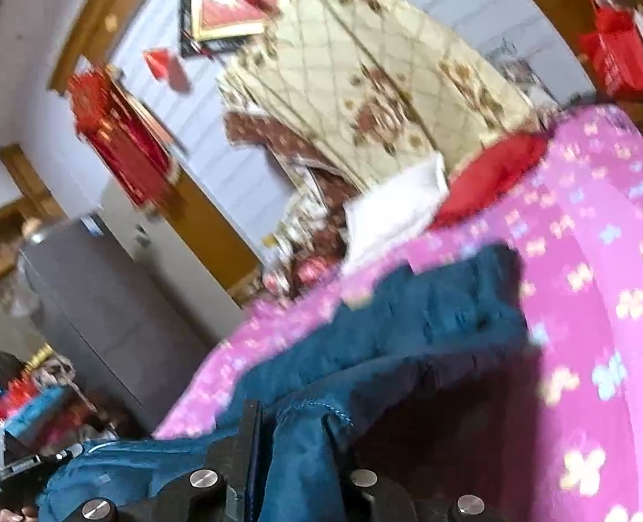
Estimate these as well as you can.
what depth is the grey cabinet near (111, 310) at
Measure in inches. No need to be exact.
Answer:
Its depth is about 59in.
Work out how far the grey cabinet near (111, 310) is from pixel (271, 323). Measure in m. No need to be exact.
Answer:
Around 0.92m, point to point.
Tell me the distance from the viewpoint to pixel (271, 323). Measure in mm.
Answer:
Roughly 1161mm.
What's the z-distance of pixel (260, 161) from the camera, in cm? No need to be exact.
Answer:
Looks like 155cm.
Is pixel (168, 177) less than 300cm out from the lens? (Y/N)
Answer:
Y.
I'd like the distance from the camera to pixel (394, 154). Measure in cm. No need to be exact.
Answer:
Around 120cm.
